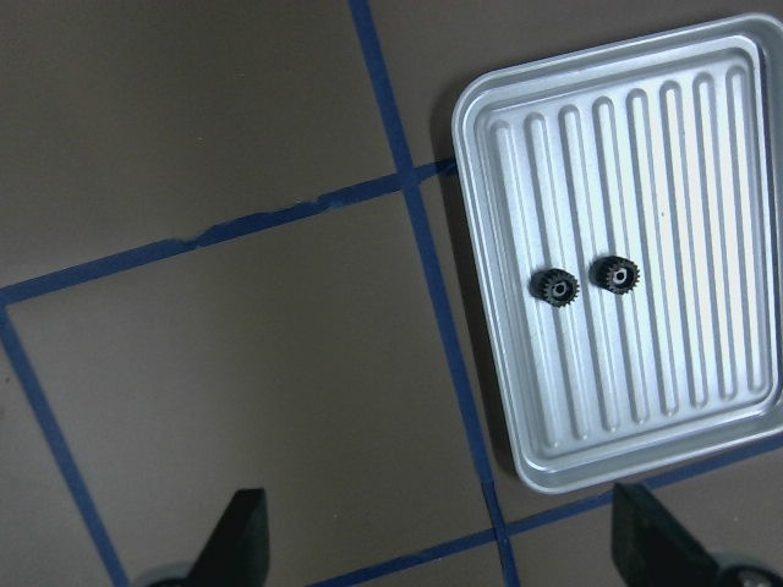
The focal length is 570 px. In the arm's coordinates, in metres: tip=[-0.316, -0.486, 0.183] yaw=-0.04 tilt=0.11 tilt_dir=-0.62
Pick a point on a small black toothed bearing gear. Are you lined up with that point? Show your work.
Small black toothed bearing gear: at (556, 286)
Where the gripper would land: (386, 339)
Error right in the image: about 0.099 m
Error up in the image: about 0.029 m
Image right, in the arm's axes = (cos(yaw), sin(yaw)) = (cos(-0.04), sin(-0.04)) = (0.999, -0.040)
Image up, in the arm's axes = (-sin(yaw), cos(yaw)) = (0.040, 0.999)
Move = error right * image right + error up * image up = 0.099 * (0.999, -0.040) + 0.029 * (0.040, 0.999) = (0.100, 0.025) m
Goal = tip + move = (-0.316, -0.486) + (0.100, 0.025) = (-0.216, -0.461) m
Distance to move = sqrt(0.100^2 + 0.025^2) = 0.103 m
Lined up (within 0.02 m)? 0.103 >= 0.02, so no
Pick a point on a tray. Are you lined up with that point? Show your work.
Tray: at (634, 149)
Where the gripper would land: (386, 339)
Error right in the image: about 0.146 m
Error up in the image: about 0.106 m
Image right, in the arm's axes = (cos(yaw), sin(yaw)) = (cos(-0.04), sin(-0.04)) = (0.999, -0.040)
Image up, in the arm's axes = (-sin(yaw), cos(yaw)) = (0.040, 0.999)
Move = error right * image right + error up * image up = 0.146 * (0.999, -0.040) + 0.106 * (0.040, 0.999) = (0.150, 0.100) m
Goal = tip + move = (-0.316, -0.486) + (0.150, 0.100) = (-0.166, -0.386) m
Distance to move = sqrt(0.150^2 + 0.100^2) = 0.180 m
Lined up (within 0.02 m)? 0.180 >= 0.02, so no
